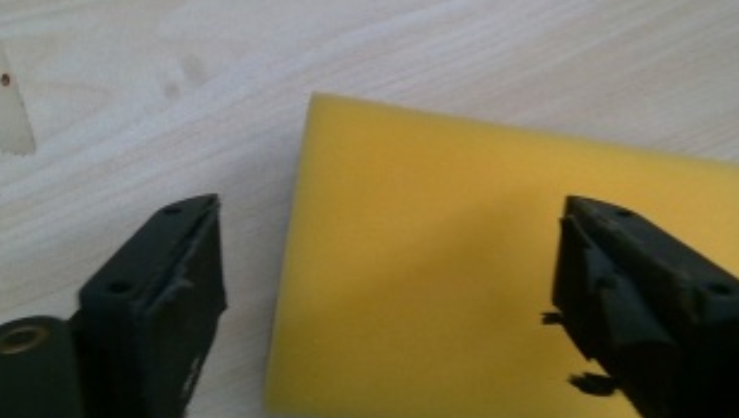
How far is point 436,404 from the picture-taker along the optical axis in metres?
0.110

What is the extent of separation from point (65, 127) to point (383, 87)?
93 millimetres

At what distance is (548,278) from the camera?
0.388 ft

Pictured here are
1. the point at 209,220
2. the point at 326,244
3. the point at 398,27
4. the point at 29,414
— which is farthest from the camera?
the point at 398,27

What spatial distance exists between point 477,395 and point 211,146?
0.317 ft

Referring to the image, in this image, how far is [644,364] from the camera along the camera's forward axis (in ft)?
0.248

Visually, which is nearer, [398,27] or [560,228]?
[560,228]

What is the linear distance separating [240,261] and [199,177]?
0.088 ft

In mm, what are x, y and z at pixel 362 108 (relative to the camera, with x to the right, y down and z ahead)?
(-2, -23, 119)

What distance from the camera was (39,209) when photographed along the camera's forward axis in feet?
0.457

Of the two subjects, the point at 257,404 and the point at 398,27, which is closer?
the point at 257,404

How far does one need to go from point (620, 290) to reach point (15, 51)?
0.166 meters

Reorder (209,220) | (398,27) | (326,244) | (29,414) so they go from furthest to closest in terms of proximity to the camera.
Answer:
(398,27) → (326,244) → (209,220) → (29,414)

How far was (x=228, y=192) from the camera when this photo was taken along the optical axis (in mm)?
146

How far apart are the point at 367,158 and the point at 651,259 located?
0.201 ft

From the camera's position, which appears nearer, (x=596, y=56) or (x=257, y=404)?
(x=257, y=404)

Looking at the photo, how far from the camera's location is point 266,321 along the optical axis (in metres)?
0.142

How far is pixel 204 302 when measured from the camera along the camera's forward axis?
0.087 m

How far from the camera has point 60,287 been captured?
13.7 cm

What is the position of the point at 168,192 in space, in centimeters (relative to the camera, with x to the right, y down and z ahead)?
(-5.7, -0.5, 14.4)

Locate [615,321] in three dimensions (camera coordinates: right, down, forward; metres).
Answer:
(0.037, 0.017, 0.079)

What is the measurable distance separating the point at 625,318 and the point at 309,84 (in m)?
0.109

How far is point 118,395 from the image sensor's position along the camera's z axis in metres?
0.067
